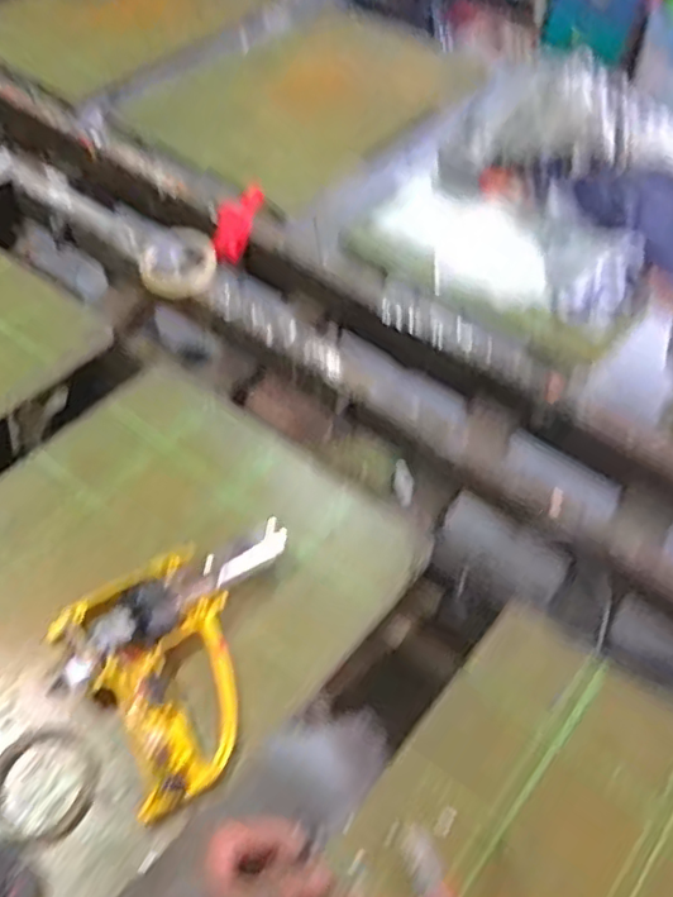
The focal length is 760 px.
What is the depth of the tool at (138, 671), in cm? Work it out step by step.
Edges: (50, 689), (283, 551)
Actual size across the line of sight ~ 24.2 cm
Size in the image = sqrt((283 - 50)**2 + (689 - 551)**2) = 271 px
Depth = focal length * actual size / size in the image = 760 * 24.2 / 271 = 67.9 cm
